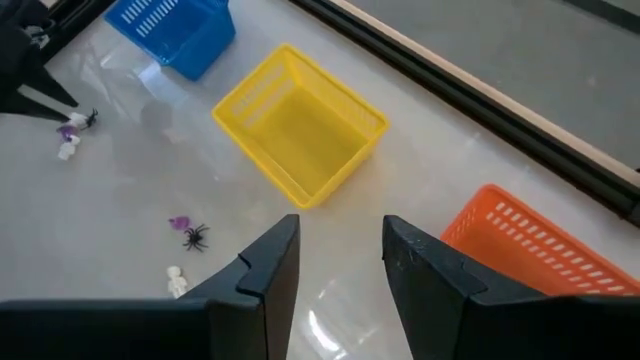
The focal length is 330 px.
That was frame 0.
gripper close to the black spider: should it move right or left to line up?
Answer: left
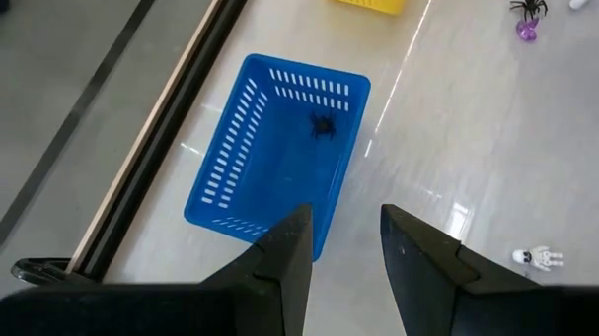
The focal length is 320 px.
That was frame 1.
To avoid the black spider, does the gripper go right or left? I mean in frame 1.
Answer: left
